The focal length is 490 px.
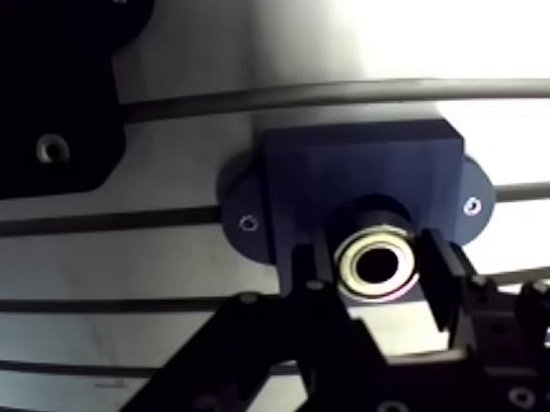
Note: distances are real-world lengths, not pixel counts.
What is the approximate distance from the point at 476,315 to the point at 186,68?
0.139 m

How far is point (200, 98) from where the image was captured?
19.8cm

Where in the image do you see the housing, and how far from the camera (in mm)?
[358,167], 175 mm

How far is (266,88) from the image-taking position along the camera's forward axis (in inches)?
7.61

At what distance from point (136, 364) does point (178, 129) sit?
0.143 metres

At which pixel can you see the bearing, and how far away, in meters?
(374,262), 0.175 meters

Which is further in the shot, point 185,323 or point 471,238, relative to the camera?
point 185,323

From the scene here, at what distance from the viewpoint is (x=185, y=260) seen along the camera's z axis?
0.744ft

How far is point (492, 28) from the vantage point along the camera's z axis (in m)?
0.173

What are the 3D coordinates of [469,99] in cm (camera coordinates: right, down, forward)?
(8.0, -4.4, 18.9)

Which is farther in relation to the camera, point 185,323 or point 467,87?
point 185,323

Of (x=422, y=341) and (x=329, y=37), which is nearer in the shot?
(x=329, y=37)

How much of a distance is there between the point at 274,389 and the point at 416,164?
162 millimetres

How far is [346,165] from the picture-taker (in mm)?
175

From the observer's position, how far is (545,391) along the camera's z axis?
0.275ft

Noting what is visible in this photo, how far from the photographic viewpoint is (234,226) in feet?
0.676

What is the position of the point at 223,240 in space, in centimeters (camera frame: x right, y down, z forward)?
(-2.3, 1.6, 22.2)

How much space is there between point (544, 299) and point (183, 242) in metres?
0.156

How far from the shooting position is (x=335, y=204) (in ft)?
0.597
